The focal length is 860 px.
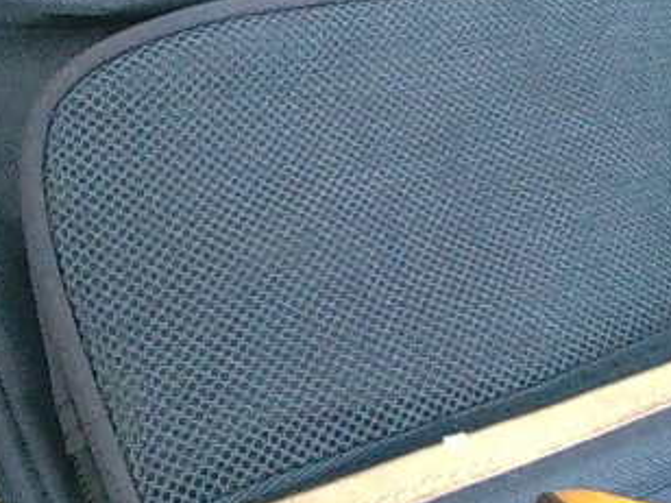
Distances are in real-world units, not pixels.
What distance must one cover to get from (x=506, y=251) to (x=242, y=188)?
6.0 centimetres

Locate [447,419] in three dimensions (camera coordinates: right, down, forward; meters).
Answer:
(0.021, 0.032, 0.168)

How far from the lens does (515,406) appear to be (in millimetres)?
175

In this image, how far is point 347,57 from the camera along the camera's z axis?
187 millimetres

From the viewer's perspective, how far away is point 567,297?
189 mm

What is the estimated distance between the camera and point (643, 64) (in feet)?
0.735

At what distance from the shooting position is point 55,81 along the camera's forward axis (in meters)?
0.152

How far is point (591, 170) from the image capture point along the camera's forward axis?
20.5 cm

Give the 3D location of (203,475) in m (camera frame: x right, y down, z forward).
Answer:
(-0.023, 0.038, 0.146)

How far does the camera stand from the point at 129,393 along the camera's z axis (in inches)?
5.68

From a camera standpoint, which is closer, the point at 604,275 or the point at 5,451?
the point at 5,451

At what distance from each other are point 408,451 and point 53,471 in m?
0.065

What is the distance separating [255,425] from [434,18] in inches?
4.17

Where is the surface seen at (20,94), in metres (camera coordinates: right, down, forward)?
(-0.062, -0.031, 0.163)

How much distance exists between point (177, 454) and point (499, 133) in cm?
10.4

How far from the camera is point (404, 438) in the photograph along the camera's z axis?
16.4cm

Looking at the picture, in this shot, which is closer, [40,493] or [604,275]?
[40,493]

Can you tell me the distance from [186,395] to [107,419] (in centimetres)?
1.5

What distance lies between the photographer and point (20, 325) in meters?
0.149
